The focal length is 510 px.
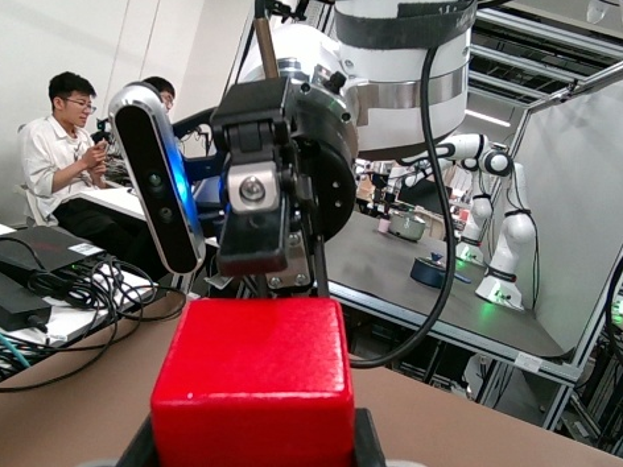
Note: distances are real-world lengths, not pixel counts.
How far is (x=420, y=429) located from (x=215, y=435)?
93.2 centimetres

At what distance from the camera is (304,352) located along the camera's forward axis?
133 mm

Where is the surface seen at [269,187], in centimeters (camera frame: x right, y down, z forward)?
(-1.5, -1.6, 18.1)

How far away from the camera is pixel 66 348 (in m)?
0.823

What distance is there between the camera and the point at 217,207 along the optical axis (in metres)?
0.277

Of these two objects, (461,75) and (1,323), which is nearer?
(461,75)

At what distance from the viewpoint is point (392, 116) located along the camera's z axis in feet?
1.171

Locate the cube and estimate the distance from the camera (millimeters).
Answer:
(252,414), 118 millimeters

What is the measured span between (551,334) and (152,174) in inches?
83.96

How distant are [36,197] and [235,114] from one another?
249.5cm

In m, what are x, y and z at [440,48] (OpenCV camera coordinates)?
(0.082, -0.119, 0.332)

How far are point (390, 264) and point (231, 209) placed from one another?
2.340 metres

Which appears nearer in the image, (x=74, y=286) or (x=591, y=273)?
(x=74, y=286)

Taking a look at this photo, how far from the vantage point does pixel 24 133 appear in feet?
7.685

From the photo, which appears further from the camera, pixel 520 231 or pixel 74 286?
pixel 520 231

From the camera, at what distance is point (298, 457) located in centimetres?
12.3

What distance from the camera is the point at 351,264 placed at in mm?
2206

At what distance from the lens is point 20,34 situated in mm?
2672
